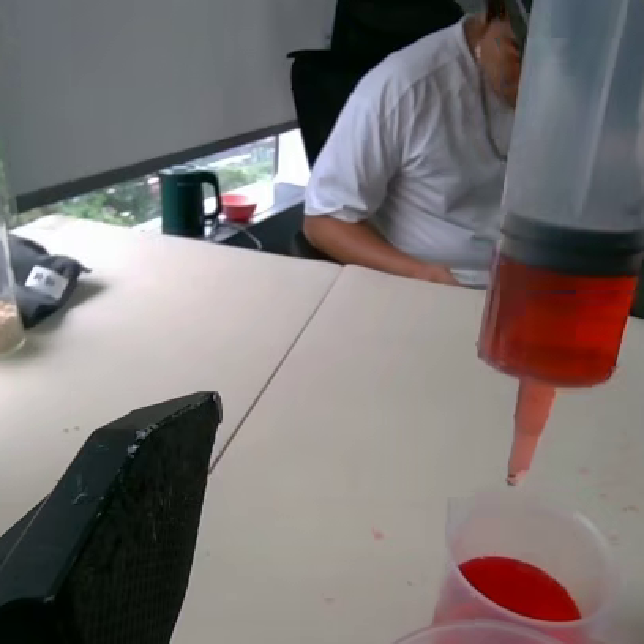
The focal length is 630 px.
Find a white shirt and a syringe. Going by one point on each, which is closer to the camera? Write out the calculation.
White shirt: at (412, 147), depth: about 97.6 cm
Syringe: at (573, 163), depth: about 14.3 cm
Compare the depths: 14.3 < 97.6
Answer: syringe
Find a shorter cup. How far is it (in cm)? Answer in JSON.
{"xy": [526, 575], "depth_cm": 29.2}
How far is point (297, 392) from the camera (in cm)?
49.8
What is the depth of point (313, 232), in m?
1.058
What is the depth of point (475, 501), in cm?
29.2
